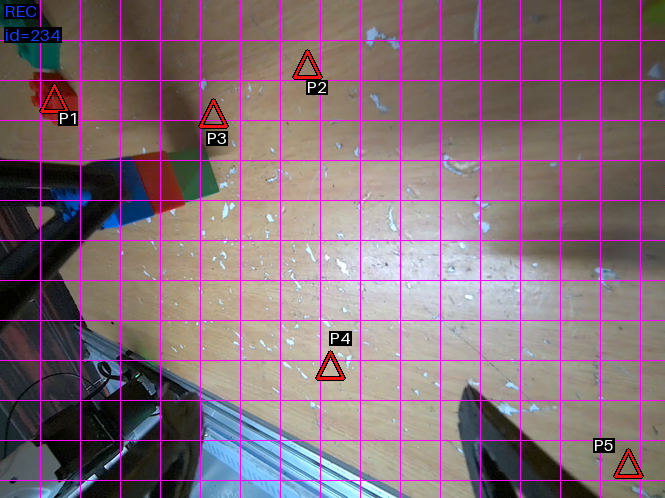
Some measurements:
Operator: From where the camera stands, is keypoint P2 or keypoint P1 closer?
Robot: Keypoint P2.
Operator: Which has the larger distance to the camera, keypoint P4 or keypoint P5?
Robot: Keypoint P4.
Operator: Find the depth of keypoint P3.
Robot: About 7.2 inches.
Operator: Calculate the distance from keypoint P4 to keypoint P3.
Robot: About 7.5 inches.
